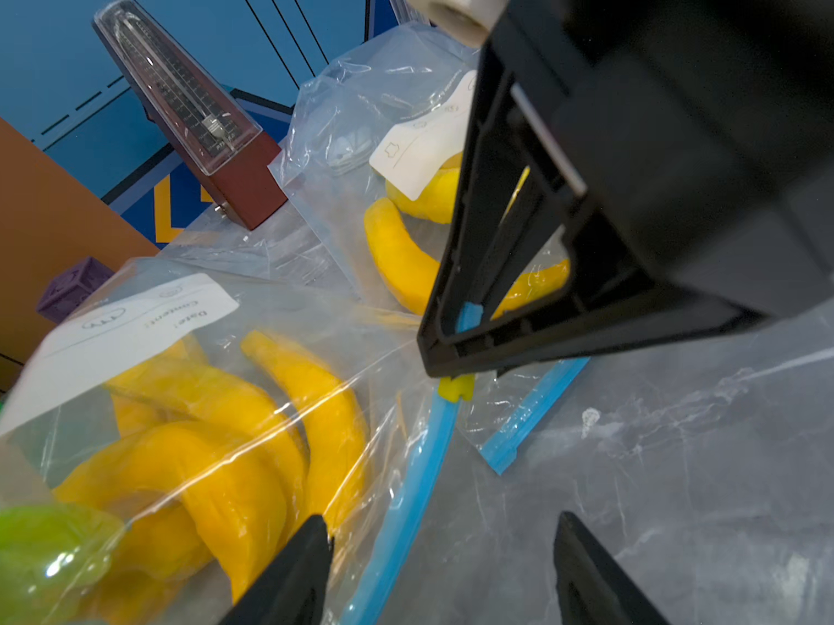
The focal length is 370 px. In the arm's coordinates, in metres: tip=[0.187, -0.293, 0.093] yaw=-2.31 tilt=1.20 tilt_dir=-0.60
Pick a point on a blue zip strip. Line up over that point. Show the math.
Blue zip strip: at (500, 447)
Where the gripper would land: (508, 579)
Error right in the picture ≈ 0.004 m
Error up in the picture ≈ 0.048 m
Picture right, in the arm's axes = (cos(yaw), sin(yaw)) = (cos(-2.31), sin(-2.31)) = (-0.674, -0.739)
Picture up, in the arm's axes = (-sin(yaw), cos(yaw)) = (0.739, -0.674)
Move = error right × picture right + error up × picture up = 0.004 × (-0.674, -0.739) + 0.048 × (0.739, -0.674) = (0.033, -0.035) m
New position = tip + move = (0.187, -0.293) + (0.033, -0.035) = (0.220, -0.328) m
Distance to move = √(0.033² + (-0.035)²) = 0.048 m
Lined up already (within 0.02 m)? 0.048 ≥ 0.02, so no
